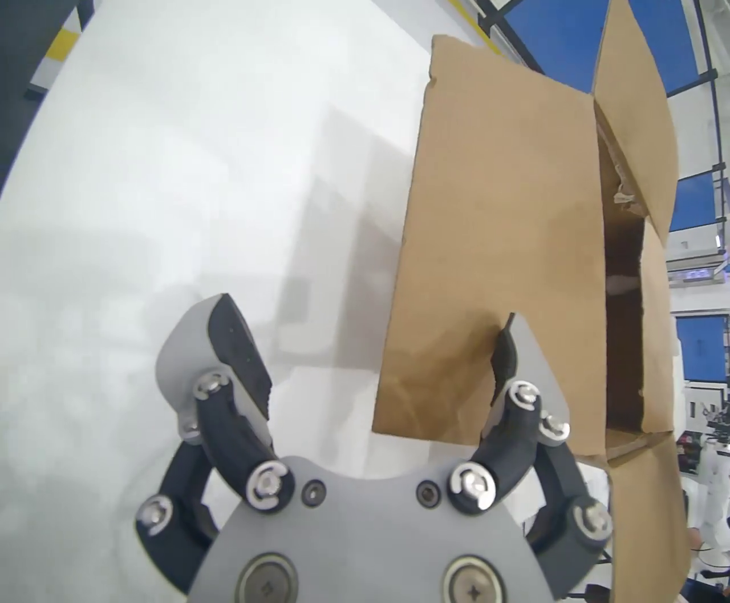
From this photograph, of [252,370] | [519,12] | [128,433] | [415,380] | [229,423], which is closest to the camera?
[229,423]

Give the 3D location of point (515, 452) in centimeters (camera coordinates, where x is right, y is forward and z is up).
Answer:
(3.5, 6.5, -3.7)

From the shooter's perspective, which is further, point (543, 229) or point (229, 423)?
point (543, 229)

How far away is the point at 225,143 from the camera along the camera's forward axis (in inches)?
7.48

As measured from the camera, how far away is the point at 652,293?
282mm

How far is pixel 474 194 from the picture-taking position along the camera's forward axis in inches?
5.53

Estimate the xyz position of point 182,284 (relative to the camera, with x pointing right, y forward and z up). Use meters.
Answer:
(-0.120, 0.168, 0.010)

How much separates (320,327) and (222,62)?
0.21 metres

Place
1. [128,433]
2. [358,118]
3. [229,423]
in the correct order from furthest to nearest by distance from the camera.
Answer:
[358,118], [128,433], [229,423]

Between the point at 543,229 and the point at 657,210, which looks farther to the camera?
the point at 657,210

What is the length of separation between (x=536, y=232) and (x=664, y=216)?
0.33 metres

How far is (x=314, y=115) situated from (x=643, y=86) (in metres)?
0.29

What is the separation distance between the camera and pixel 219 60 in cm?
19.0

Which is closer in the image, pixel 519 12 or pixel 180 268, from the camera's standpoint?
pixel 180 268

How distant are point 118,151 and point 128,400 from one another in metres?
0.15

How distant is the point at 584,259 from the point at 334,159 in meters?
0.21

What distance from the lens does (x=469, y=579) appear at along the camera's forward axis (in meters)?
0.04

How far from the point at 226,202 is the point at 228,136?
5.0 centimetres

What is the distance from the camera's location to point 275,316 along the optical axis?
0.662ft

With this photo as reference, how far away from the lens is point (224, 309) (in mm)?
98

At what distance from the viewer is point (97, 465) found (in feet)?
0.44

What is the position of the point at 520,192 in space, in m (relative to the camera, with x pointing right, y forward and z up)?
(0.080, 0.146, 0.059)

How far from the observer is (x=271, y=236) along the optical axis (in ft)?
0.67
